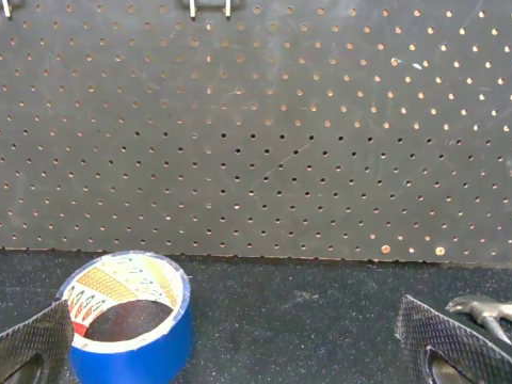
Which side edge of the image is the hammer near <482, 307> close to, right or left? -> Right.
Counting sideways only, which of the blue tape roll near <145, 361> or the hammer near <482, 307> sits farther from the right side of the frame? -> The blue tape roll.
